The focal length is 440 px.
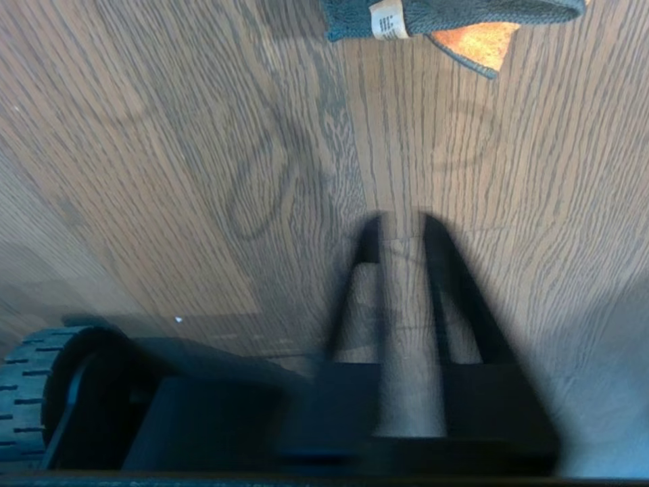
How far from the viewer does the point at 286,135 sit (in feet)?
1.016

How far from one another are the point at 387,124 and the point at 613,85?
152 mm

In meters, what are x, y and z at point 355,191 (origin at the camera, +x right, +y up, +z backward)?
(0.024, 0.041, -0.343)

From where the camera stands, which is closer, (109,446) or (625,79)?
(625,79)

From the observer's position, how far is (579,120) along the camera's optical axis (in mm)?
288

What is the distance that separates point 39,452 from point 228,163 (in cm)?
31.0

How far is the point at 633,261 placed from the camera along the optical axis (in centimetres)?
39.2

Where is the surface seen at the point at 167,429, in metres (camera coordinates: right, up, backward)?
(-0.153, -0.183, -0.441)

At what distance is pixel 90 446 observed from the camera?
1.404 feet

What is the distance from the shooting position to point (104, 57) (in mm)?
277

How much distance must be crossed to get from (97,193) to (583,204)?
394 millimetres

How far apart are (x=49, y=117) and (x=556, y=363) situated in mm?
587

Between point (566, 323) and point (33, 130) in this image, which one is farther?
point (566, 323)

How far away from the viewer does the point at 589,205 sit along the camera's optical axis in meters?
0.342

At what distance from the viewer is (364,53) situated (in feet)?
0.870

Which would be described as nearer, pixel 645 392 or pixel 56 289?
pixel 56 289

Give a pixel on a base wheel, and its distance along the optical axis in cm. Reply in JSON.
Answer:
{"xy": [23, 385], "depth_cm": 40.9}

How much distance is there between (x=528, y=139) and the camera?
30.0 centimetres
